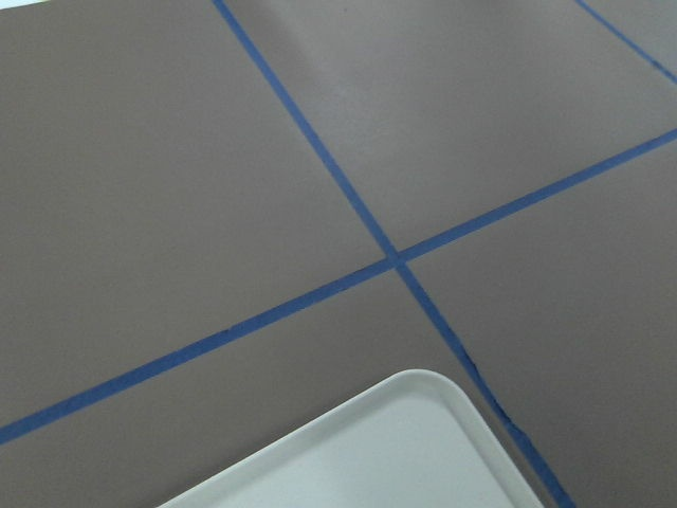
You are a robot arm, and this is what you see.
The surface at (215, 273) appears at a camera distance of 0.346 m.
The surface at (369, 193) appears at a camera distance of 0.398 m.
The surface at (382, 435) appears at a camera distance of 0.301 m.
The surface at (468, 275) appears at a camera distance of 0.369 m.
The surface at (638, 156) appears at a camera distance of 0.456 m.
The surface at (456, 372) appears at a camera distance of 0.330 m.
